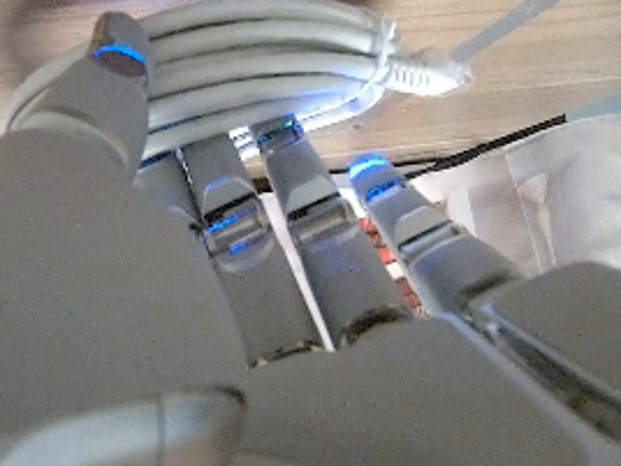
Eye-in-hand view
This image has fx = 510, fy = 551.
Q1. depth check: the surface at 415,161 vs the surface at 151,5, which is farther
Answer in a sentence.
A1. Of the surface at 415,161 and the surface at 151,5, the one farther from the camera is the surface at 415,161.

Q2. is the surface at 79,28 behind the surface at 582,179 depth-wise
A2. no

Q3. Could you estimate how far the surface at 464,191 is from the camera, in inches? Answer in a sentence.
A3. The surface at 464,191 has a depth from the camera of 28.1 inches.

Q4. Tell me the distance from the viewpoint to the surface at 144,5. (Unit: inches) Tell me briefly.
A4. The scene depth at the surface at 144,5 is 6.7 inches.

